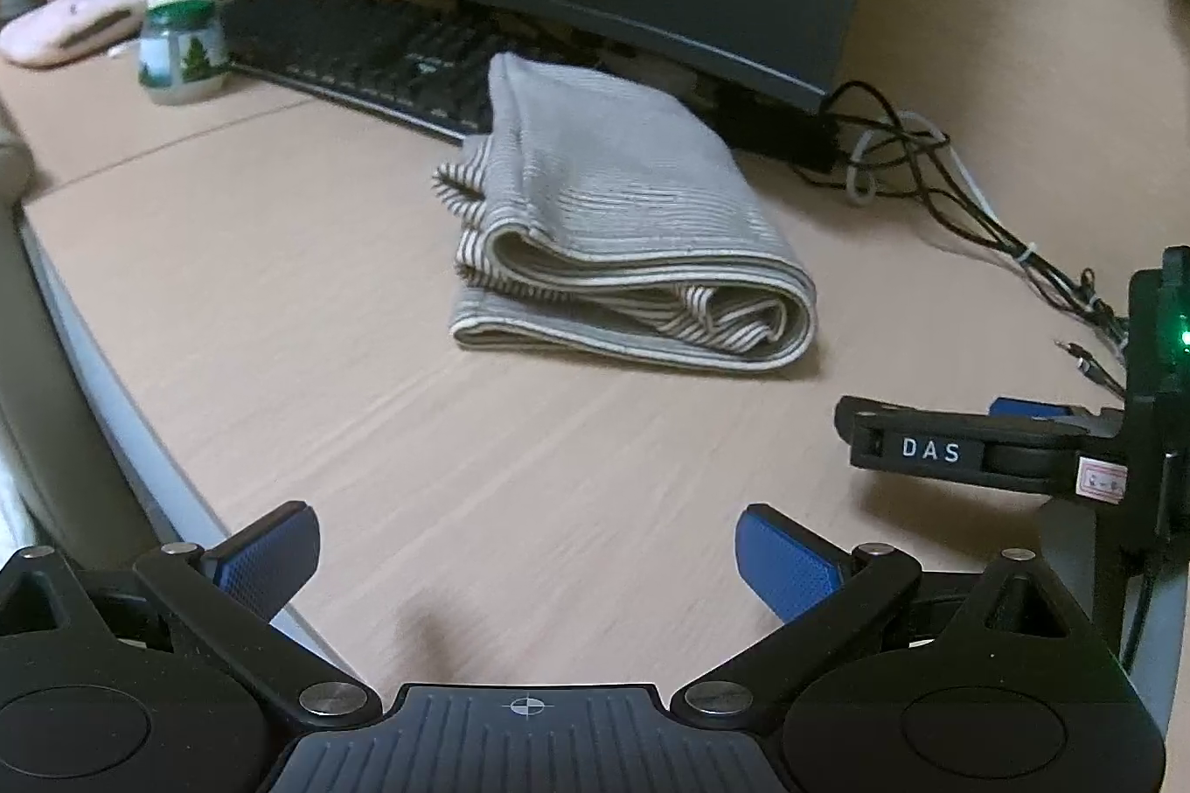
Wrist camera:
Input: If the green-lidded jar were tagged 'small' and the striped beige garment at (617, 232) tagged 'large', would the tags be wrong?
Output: no
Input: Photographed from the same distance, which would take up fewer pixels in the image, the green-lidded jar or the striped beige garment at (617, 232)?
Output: the green-lidded jar
